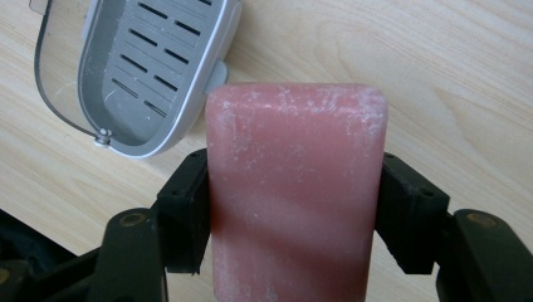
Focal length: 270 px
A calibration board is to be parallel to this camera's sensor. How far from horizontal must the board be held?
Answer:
14 deg
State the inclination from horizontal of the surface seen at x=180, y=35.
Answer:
20 deg
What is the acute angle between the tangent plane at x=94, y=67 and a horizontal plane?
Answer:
63 deg
